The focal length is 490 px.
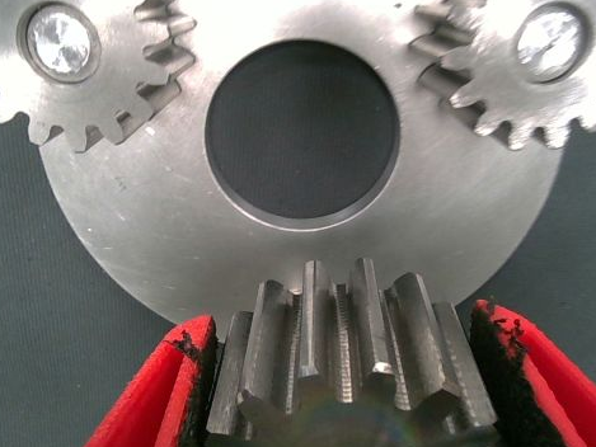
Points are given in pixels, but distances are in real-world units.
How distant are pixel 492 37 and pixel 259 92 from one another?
5.8 cm

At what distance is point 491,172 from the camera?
130 mm

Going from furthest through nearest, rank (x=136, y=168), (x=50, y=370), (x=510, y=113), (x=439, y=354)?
(x=50, y=370), (x=136, y=168), (x=510, y=113), (x=439, y=354)

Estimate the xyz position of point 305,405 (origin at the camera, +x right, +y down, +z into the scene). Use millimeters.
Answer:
(1, 26, 72)

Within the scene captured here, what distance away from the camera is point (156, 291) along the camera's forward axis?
0.145 metres

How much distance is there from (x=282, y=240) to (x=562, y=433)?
86mm

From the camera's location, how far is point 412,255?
5.55 inches

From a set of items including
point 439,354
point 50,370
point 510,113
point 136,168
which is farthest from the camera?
point 50,370

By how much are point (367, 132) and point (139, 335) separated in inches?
3.84

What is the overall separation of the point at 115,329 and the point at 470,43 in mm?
134

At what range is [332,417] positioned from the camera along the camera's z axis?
0.240 feet

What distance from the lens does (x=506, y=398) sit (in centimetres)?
7.9

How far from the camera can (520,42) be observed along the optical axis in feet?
0.301

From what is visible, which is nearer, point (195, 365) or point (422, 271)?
point (195, 365)

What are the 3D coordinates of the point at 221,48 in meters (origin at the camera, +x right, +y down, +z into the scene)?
(-0.018, -0.042, 0.115)

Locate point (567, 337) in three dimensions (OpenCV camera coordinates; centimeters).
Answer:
(9.0, 3.8, 16.4)

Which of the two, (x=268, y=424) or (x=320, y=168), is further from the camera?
(x=320, y=168)

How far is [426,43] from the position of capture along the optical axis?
0.355ft

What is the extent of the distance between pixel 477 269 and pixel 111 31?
0.115 meters

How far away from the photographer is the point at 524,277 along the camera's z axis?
5.97 inches

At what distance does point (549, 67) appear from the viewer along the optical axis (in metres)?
0.094

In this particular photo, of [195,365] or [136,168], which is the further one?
[136,168]
